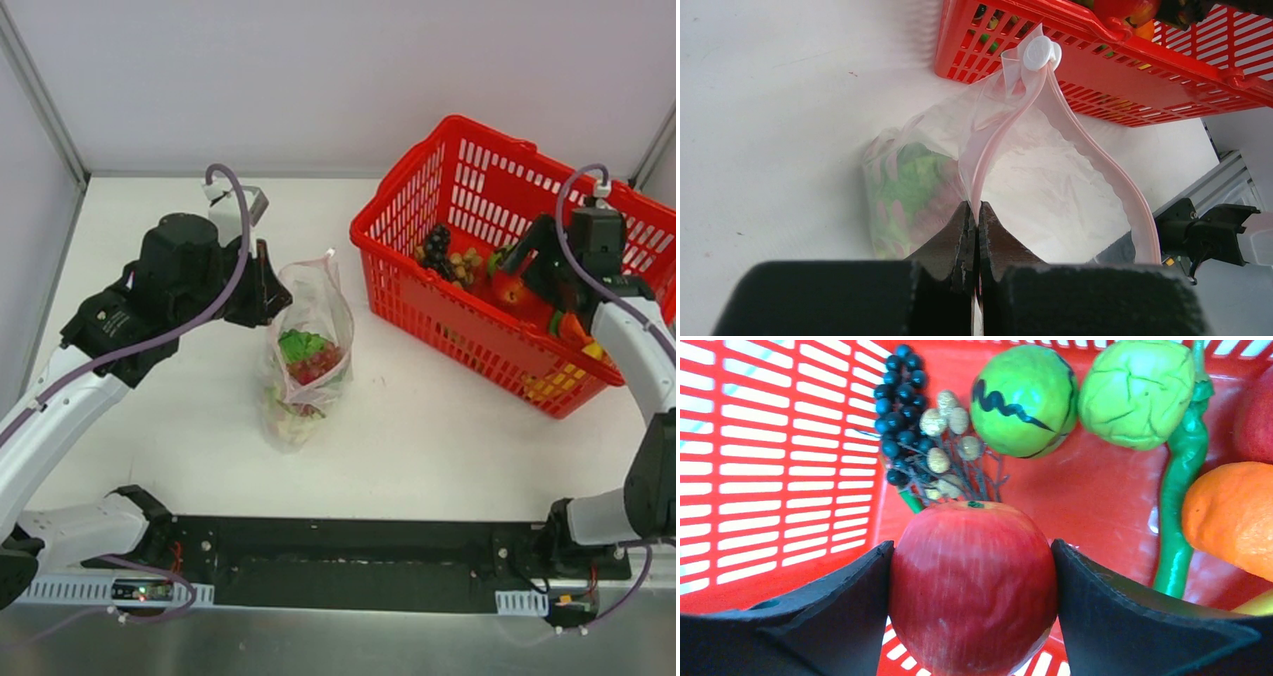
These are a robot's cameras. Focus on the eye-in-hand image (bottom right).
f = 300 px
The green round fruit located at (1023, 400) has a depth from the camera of 193 mm.
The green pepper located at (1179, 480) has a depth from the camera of 207 mm.
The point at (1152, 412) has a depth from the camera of 174 mm.
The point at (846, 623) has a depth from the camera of 85 mm.
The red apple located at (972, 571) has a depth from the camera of 102 mm.
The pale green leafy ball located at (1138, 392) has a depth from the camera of 170 mm.
